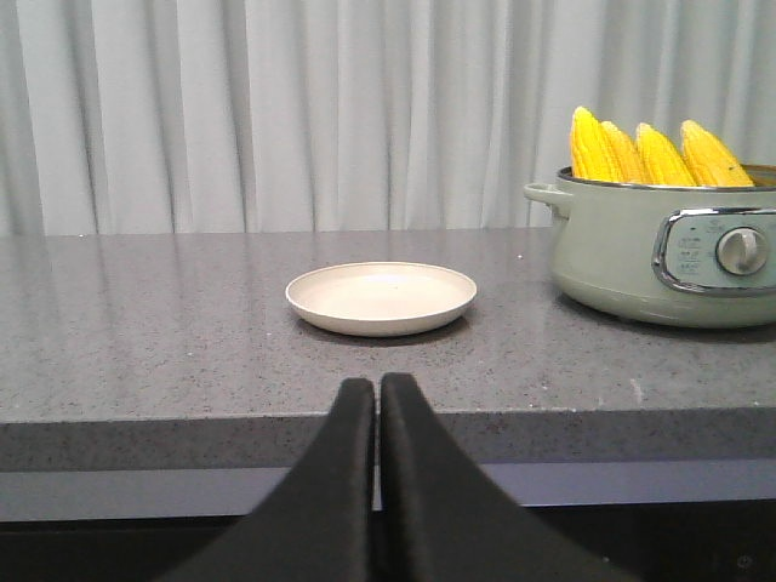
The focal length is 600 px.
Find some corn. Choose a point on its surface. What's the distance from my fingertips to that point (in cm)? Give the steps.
Where the fingertips would meet: pixel (375, 415), depth ≈ 12.0 cm
Corn: pixel (655, 150), depth ≈ 67.7 cm
Ahead = object depth − fingertip depth = 67.7 − 12.0 = 55.7 cm
Right of the fingertips ≈ 31.3 cm
Down from the fingertips ≈ -15.7 cm
Distance = √(ahead² + right² + down²) = √(55.7² + 31.3² + (-15.7)²) = 65.8 cm
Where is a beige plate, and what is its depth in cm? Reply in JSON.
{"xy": [378, 295], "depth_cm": 65.2}
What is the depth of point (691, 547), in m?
0.465
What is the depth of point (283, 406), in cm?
43.3
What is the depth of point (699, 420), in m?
0.423
